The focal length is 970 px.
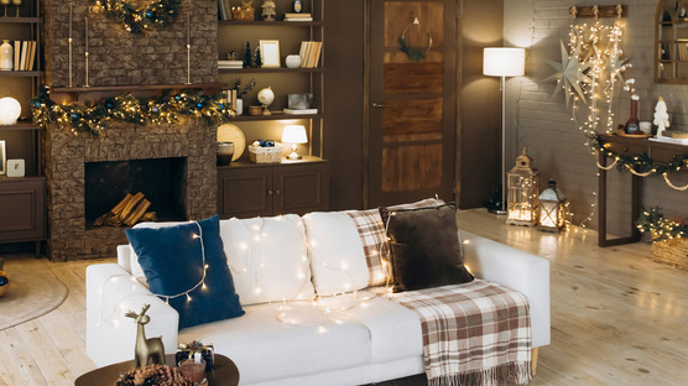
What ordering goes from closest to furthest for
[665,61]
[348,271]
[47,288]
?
[348,271] → [47,288] → [665,61]

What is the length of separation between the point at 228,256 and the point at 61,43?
3204 mm

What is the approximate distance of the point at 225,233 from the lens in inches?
183

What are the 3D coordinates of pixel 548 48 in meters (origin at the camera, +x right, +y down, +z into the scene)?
(1.86, -1.31, 8.94)

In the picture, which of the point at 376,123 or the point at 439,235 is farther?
the point at 376,123

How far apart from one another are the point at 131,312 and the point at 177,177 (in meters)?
4.38

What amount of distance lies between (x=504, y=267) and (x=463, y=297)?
0.36m

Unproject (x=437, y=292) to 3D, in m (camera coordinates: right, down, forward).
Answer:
(0.45, 0.48, 4.74)

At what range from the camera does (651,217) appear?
24.0ft

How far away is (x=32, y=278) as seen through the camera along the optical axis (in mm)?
6688

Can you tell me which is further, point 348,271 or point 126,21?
point 126,21

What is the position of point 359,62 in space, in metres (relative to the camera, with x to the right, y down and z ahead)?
(0.14, -1.18, 8.77)

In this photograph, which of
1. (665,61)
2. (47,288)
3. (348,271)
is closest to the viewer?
(348,271)

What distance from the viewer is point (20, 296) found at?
6214mm

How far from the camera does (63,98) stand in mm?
7129

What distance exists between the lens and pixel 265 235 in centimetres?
472

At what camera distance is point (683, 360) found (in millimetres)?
5124

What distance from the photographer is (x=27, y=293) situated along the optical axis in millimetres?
6278

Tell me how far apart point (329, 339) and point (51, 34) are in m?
3.92

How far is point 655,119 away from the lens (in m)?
7.55

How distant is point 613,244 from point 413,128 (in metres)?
2.19

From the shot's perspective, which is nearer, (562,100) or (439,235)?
(439,235)

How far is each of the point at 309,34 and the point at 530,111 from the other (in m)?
2.25
